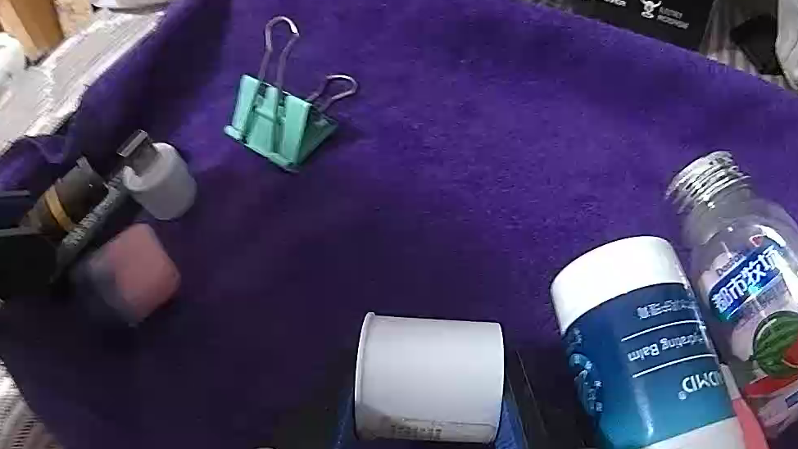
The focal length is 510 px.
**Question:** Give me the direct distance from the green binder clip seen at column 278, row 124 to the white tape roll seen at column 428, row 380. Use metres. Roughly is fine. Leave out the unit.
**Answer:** 0.12

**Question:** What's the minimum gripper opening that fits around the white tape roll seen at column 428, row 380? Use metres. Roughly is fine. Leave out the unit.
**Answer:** 0.03

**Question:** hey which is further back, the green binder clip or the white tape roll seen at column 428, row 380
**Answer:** green binder clip

